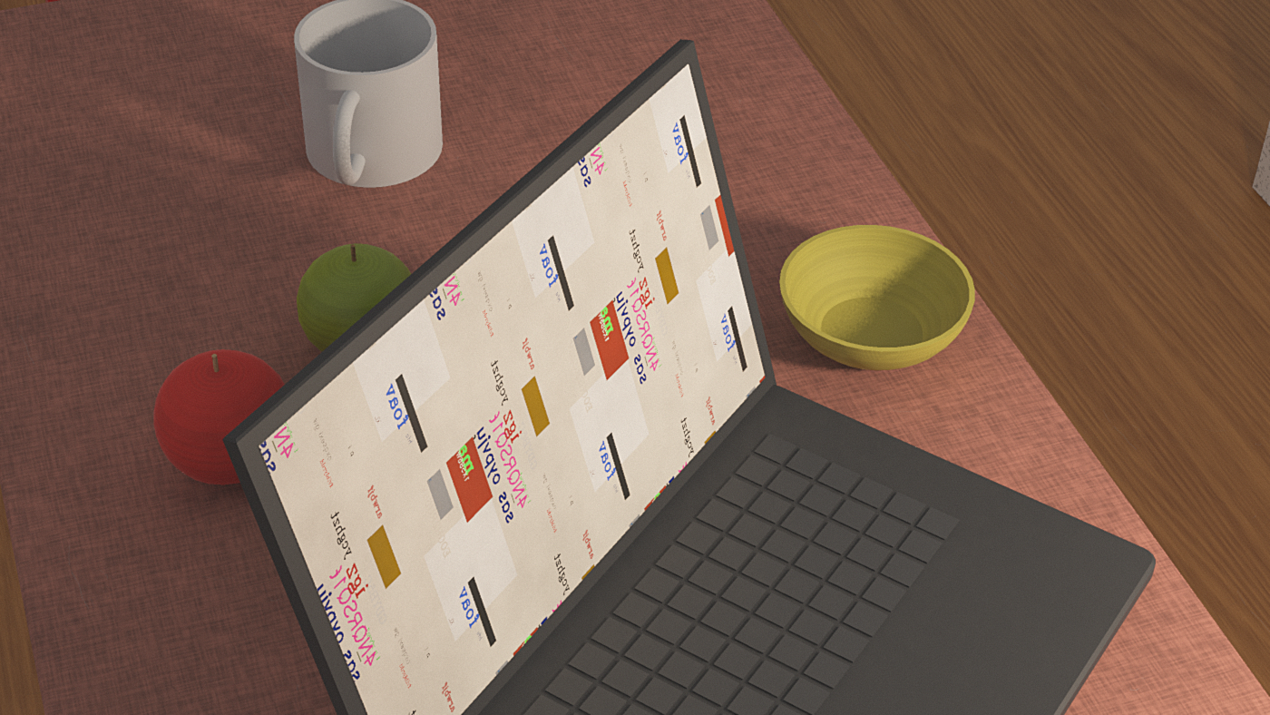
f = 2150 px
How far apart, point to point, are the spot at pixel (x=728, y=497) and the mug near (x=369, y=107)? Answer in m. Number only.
0.34
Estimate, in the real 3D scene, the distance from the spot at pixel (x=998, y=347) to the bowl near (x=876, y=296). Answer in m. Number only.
0.08
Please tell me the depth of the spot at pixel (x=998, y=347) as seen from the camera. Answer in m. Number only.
1.20
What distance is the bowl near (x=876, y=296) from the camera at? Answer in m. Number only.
1.23
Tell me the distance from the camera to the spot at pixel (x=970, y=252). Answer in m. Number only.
2.53
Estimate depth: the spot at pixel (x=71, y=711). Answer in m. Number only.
1.01
